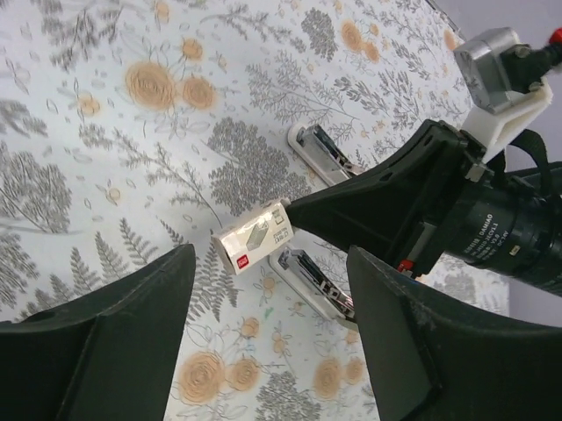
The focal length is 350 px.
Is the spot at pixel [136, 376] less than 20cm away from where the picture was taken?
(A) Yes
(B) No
(A)
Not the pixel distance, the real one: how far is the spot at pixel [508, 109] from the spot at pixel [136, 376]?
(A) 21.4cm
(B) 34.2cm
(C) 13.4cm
(A)
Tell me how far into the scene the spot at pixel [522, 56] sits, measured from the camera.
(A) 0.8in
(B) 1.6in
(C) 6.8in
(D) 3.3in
(C)
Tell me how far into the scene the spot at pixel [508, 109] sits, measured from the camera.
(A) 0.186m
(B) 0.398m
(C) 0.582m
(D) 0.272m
(A)
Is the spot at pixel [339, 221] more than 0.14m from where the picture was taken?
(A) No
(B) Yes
(B)
